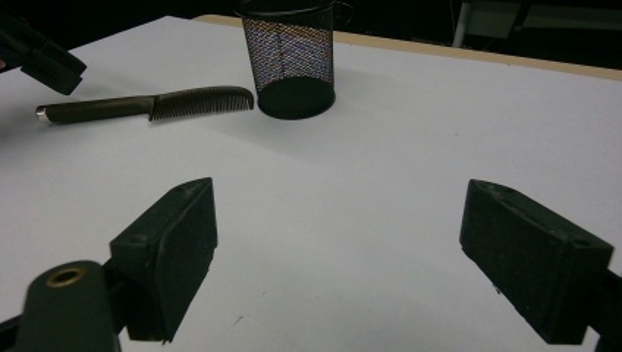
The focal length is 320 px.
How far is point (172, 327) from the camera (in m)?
0.067
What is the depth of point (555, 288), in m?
0.065
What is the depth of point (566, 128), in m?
0.274
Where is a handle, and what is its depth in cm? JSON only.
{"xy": [69, 113], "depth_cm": 32.5}
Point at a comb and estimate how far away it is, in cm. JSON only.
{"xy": [209, 100], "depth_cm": 33.7}
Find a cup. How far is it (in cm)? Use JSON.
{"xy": [288, 25], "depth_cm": 25.4}
